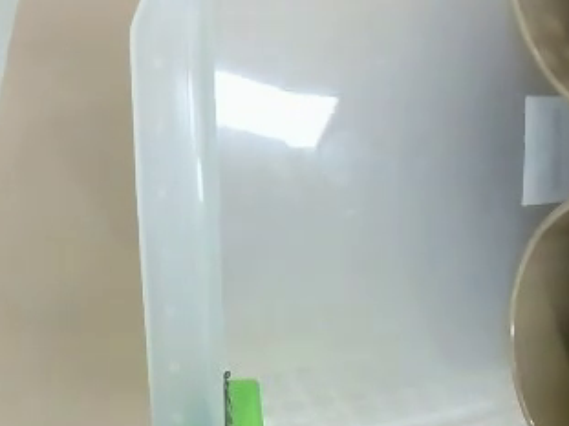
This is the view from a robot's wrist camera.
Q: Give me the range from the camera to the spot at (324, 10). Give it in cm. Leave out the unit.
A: 20.4
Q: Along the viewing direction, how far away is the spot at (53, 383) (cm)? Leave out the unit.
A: 25.6
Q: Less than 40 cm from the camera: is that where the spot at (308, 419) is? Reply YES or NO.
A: YES
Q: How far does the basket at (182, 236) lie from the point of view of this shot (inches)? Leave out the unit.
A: 4.5
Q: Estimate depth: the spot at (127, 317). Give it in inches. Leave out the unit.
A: 10.0
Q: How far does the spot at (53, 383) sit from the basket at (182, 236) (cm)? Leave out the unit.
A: 17.4
